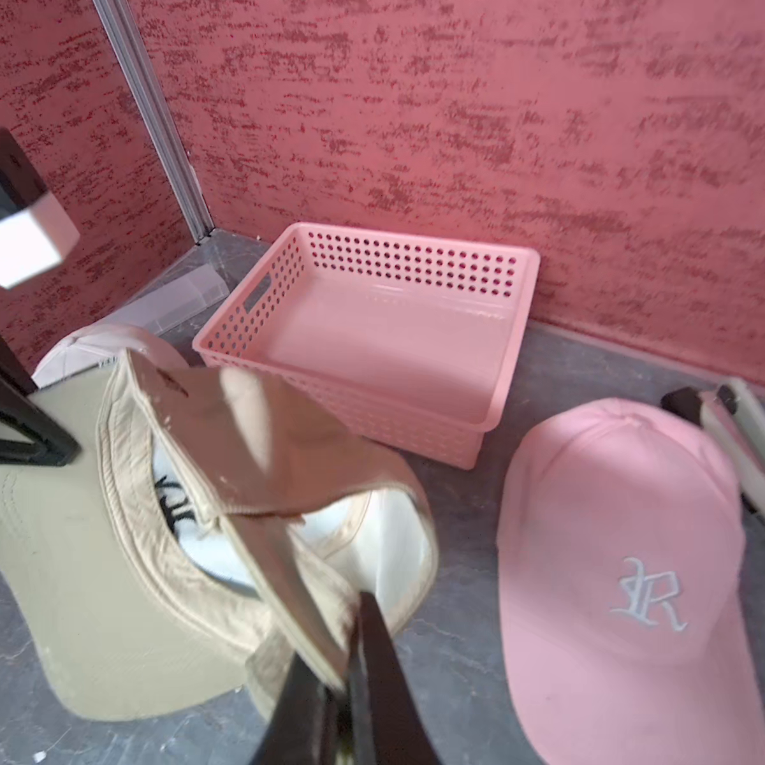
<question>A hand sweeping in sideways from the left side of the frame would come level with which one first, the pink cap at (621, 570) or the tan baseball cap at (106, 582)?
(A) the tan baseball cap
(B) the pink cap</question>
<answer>A</answer>
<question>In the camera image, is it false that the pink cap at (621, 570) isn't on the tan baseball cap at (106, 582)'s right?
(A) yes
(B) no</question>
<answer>A</answer>
